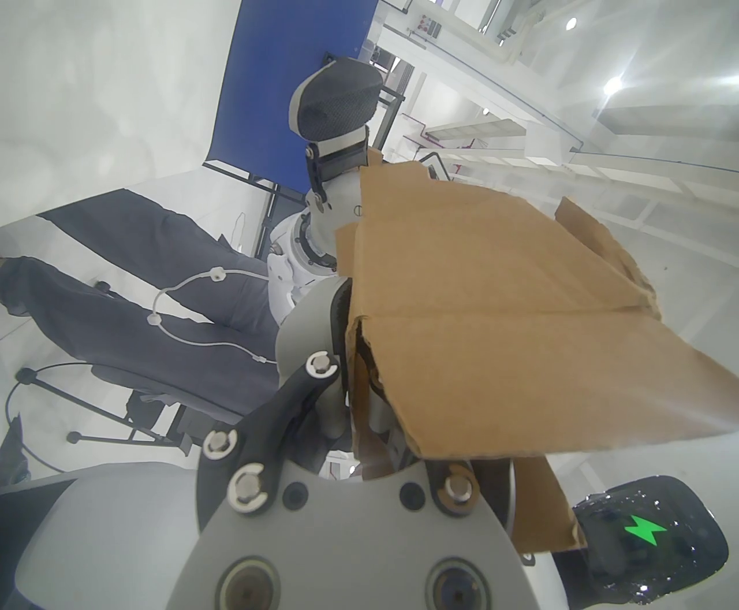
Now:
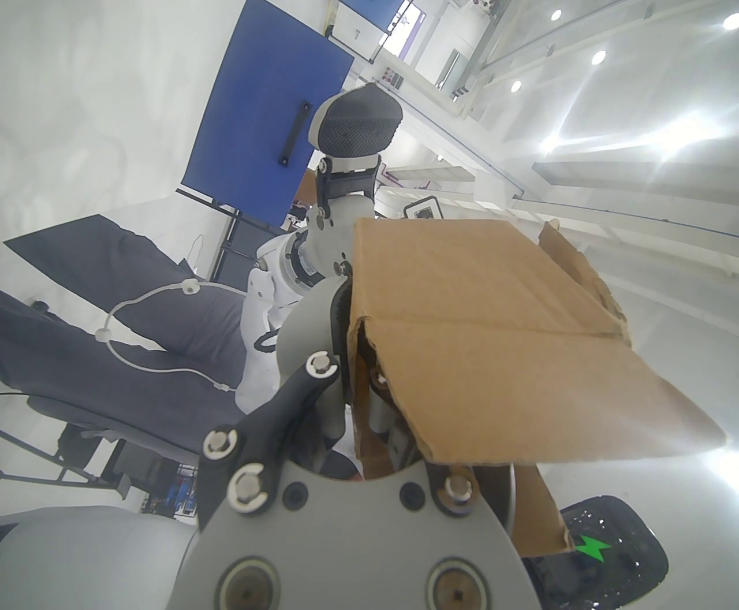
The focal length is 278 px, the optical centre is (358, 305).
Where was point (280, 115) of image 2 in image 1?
[302, 73]
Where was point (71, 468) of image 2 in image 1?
[139, 429]
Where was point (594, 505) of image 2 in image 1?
[650, 485]
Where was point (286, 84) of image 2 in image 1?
[306, 37]
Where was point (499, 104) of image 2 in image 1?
[552, 45]
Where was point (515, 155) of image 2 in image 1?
[572, 101]
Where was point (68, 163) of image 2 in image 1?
[87, 136]
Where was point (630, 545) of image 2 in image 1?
[686, 528]
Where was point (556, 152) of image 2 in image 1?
[619, 96]
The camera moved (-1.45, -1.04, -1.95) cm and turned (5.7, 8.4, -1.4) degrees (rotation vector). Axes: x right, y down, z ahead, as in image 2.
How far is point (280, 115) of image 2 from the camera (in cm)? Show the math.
Same point in image 1: (302, 73)
Lens distortion: too large to triangulate
Depth ≈ 57.3 cm
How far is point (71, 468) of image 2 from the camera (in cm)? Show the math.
Same point in image 1: (139, 429)
Lens distortion: too large to triangulate
Depth ≈ 96.6 cm
